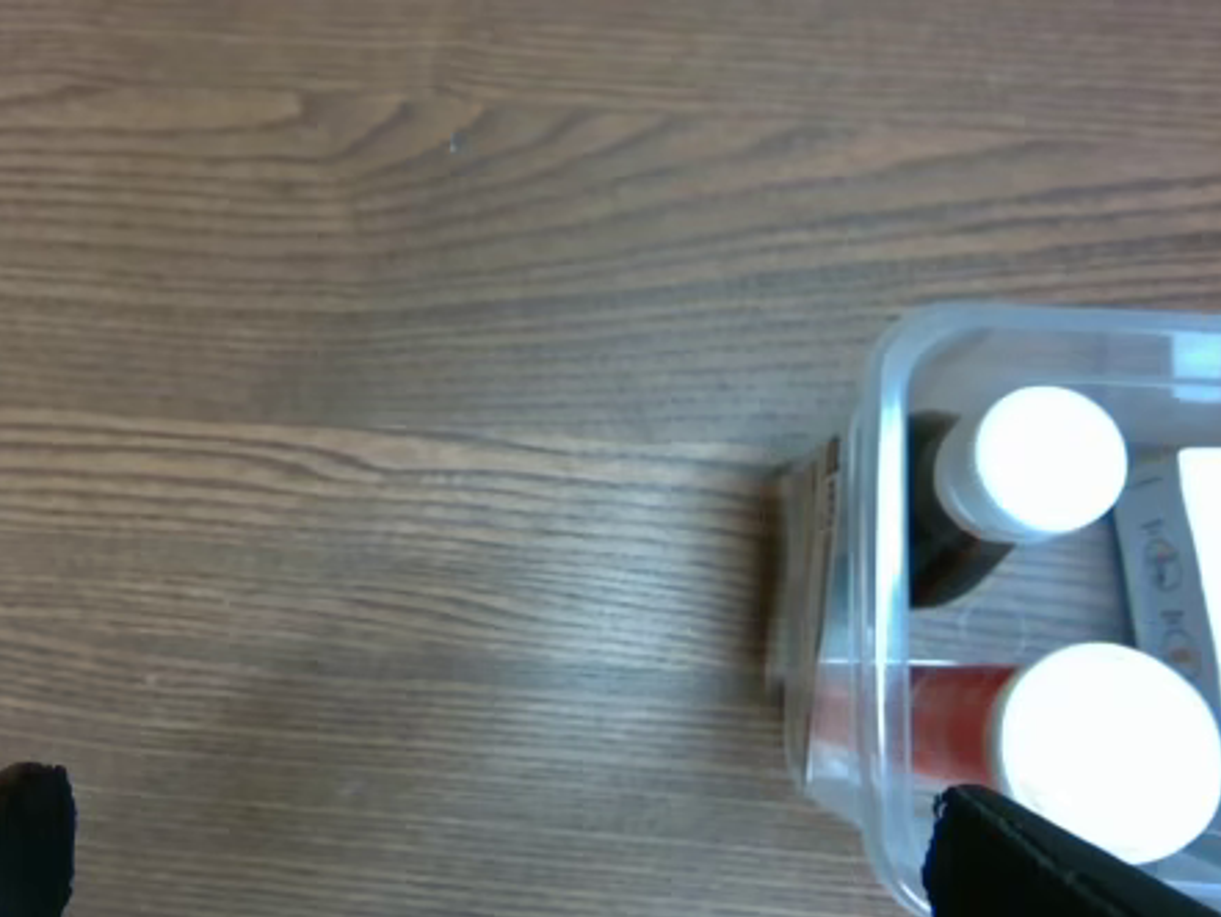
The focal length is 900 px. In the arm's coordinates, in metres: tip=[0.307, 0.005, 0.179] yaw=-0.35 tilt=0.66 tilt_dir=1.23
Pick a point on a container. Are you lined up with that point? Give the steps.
Container: pixel (1203, 382)
Where the gripper would land if lowered straight down: (497, 729)
Error right in the image ≈ 0.172 m
Error up in the image ≈ 0.087 m
Image right, in the arm's axes = (cos(yaw), sin(yaw)) = (cos(-0.35), sin(-0.35)) = (0.939, -0.343)
Image up, in the arm's axes = (-sin(yaw), cos(yaw)) = (0.343, 0.939)
Move = error right * image right + error up * image up = 0.172 * (0.939, -0.343) + 0.087 * (0.343, 0.939) = (0.191, 0.023) m
New position = tip + move = (0.307, 0.005) + (0.191, 0.023) = (0.498, 0.028) m
Distance to move = sqrt(0.191^2 + 0.023^2) = 0.192 m
Lined up (within 0.02 m)? 0.192 >= 0.02, so no
